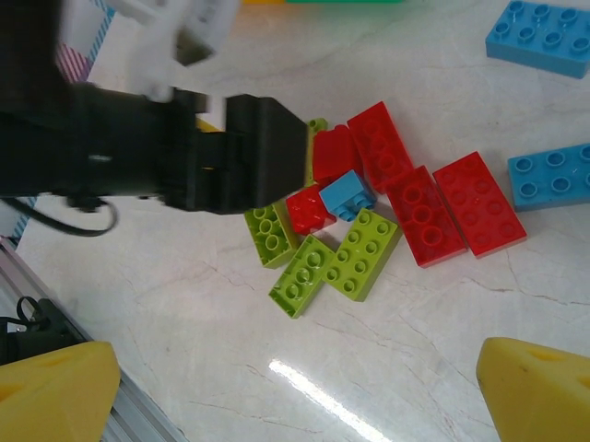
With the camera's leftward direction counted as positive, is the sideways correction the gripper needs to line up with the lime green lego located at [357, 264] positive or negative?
negative
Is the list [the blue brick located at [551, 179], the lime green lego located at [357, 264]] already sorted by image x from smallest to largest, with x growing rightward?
no
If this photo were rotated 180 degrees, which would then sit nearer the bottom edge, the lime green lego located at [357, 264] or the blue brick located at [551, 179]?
the blue brick
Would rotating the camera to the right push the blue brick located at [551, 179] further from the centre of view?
no
